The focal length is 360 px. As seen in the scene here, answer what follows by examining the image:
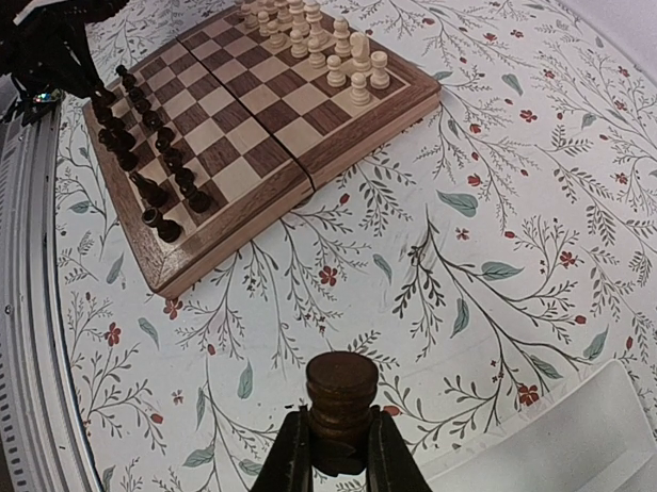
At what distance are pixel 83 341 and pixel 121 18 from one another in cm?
55.0

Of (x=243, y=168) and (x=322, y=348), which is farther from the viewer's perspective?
(x=243, y=168)

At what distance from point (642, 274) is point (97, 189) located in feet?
1.676

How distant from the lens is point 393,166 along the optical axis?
283 mm

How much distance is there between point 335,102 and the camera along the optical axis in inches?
11.21

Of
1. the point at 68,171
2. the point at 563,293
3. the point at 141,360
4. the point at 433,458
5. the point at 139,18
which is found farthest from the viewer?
the point at 139,18

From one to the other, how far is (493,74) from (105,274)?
1.366 ft

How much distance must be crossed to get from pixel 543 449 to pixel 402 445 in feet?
0.634

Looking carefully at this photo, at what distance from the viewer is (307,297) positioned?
0.823 feet

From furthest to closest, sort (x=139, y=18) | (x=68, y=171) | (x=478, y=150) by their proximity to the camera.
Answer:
(x=139, y=18) → (x=68, y=171) → (x=478, y=150)

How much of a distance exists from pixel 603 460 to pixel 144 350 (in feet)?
1.146

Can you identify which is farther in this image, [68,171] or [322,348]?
[68,171]

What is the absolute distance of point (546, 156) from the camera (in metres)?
0.270

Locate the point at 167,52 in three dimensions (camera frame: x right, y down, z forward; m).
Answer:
(-0.188, -0.225, 0.355)

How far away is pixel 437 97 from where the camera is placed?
0.289 m

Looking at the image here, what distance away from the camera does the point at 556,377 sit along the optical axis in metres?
0.205

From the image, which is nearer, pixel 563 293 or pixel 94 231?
pixel 563 293

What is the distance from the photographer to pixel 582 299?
22.1 centimetres

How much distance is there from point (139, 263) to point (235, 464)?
0.162 meters

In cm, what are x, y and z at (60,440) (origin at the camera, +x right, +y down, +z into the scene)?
(-23.3, 16.9, 22.5)

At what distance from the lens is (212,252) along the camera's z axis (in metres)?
0.253

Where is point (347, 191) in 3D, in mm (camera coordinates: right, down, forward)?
(14, -42, 279)

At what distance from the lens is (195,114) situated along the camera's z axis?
30.3 centimetres
